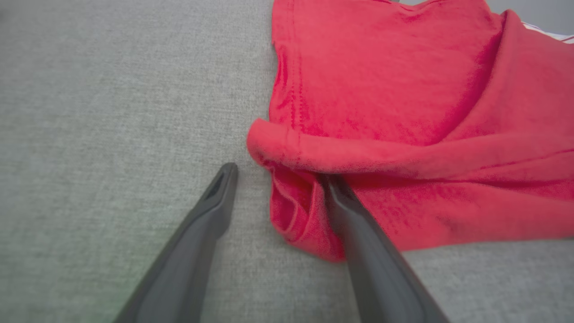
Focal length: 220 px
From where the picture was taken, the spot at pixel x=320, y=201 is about 9 cm away.
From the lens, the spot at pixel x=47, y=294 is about 7 cm away.
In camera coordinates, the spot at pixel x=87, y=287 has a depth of 7 cm.
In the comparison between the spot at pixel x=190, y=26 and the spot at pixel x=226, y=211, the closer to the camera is the spot at pixel x=226, y=211.
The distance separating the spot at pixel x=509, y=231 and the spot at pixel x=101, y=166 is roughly 18 cm.
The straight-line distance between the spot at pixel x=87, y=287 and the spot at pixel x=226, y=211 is 5 cm.
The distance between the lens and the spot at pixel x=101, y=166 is 9 cm.
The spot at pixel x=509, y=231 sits 9 cm from the camera.
